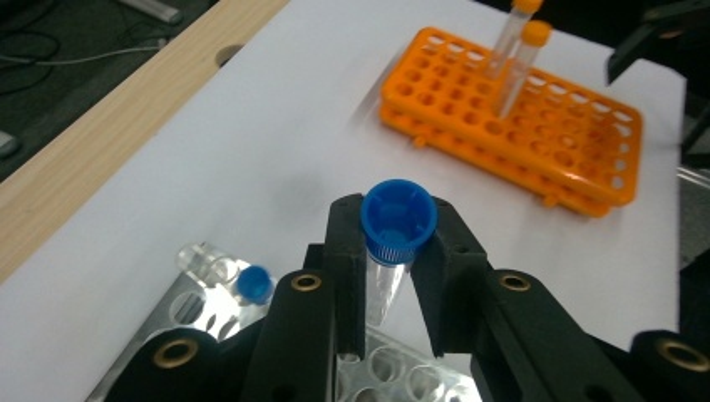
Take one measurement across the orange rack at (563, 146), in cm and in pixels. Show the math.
True size ≈ 23.9 cm
Edges: (392, 73), (636, 176)
Size in the image = √((636 - 392)² + (176 - 73)²) = 265 px
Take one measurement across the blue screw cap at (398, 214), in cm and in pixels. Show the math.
True size ≈ 2.2 cm
Edges: (398, 180), (398, 263)
Size in the image = 263 - 180 = 83 px
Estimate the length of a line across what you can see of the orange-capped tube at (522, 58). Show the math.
True size ≈ 8.2 cm
Edges: (495, 113), (541, 22)
Size in the image = √((541 - 495)² + (113 - 22)²) = 102 px
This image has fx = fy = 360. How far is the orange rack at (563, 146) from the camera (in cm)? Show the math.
Distance from the camera = focal length · true size / size in the image = 360 · 23.9 / 265 = 32.5 cm
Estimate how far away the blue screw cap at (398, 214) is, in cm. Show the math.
Distance from the camera = focal length · true size / size in the image = 360 · 2.2 / 83 = 9.5 cm
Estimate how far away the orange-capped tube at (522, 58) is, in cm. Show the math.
Distance from the camera = focal length · true size / size in the image = 360 · 8.2 / 102 = 28.9 cm
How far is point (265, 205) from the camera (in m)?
0.327
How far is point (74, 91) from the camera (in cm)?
121.4
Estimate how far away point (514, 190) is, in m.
0.359
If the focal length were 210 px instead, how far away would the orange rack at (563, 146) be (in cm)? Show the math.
Distance from the camera = focal length · true size / size in the image = 210 · 23.9 / 265 = 18.9 cm
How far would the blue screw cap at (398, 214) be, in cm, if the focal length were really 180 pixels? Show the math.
Distance from the camera = focal length · true size / size in the image = 180 · 2.2 / 83 = 4.8 cm
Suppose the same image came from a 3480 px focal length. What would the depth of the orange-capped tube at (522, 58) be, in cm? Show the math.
Distance from the camera = focal length · true size / size in the image = 3480 · 8.2 / 102 = 279.8 cm
